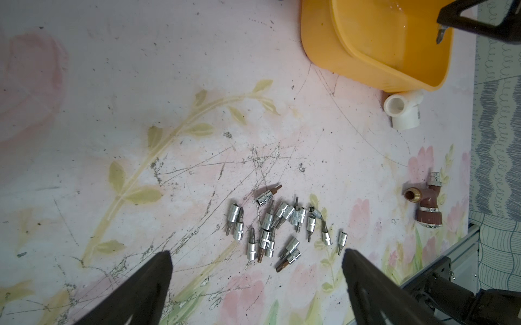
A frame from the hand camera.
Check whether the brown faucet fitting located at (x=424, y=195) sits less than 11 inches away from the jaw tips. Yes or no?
no
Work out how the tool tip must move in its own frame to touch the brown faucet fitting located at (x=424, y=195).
right 12.9 inches / down 5.3 inches / forward 8.9 inches
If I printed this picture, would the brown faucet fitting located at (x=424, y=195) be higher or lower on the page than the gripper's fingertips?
higher
